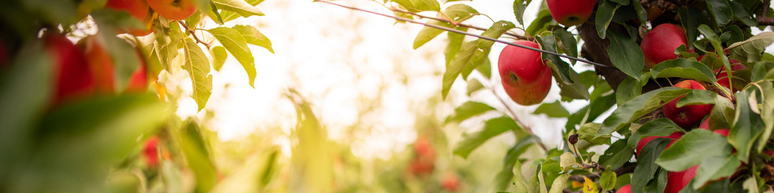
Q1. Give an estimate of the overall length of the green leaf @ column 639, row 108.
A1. It's about 10.0 cm long.

